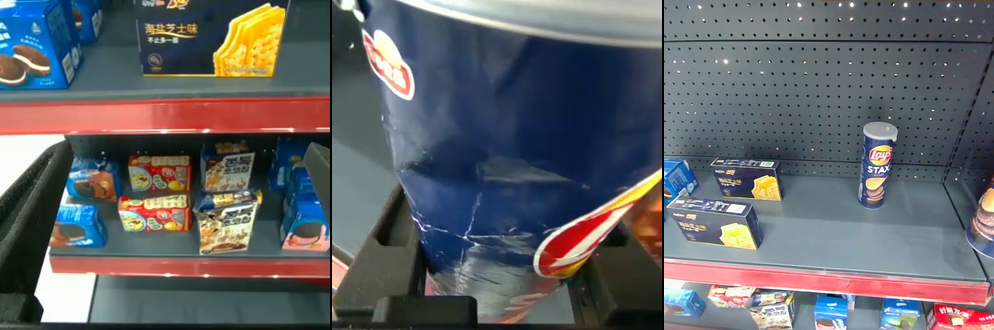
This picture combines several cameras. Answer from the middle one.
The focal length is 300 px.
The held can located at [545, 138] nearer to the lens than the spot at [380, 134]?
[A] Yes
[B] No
[A] Yes
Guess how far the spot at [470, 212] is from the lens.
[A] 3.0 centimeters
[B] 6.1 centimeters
[B] 6.1 centimeters
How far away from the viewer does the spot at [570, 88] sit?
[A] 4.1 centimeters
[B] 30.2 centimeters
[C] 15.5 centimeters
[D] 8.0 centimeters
[A] 4.1 centimeters
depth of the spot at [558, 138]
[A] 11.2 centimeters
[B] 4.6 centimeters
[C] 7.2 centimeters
[B] 4.6 centimeters
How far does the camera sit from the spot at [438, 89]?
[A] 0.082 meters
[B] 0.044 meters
[B] 0.044 meters
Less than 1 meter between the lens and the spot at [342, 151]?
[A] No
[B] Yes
[B] Yes
